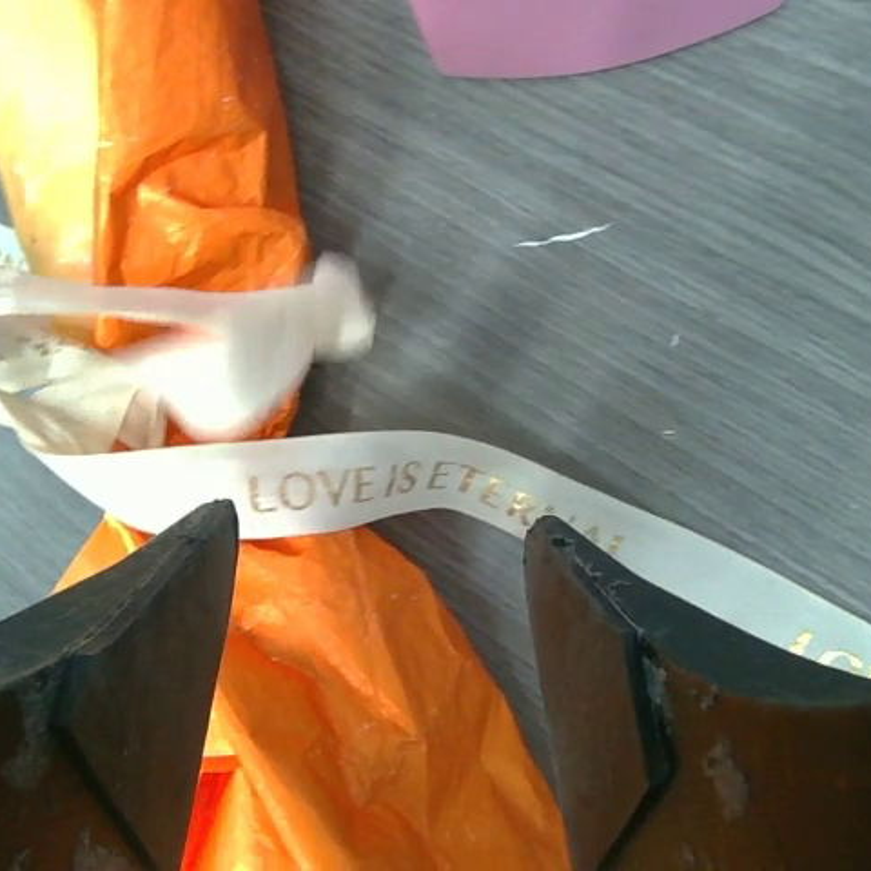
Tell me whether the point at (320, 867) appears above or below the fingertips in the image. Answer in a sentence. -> In the image, the point at (320, 867) is below the fingertips.
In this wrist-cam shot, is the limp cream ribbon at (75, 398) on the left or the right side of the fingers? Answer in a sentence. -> In this image, the limp cream ribbon at (75, 398) sits on the gripper's left.
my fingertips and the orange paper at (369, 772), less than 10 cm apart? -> Yes
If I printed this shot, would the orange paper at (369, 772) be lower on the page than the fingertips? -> Yes.
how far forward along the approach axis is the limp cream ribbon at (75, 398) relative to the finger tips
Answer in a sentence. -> For the fingertips to be even with the limp cream ribbon at (75, 398), the arm must advance 4.5 cm.
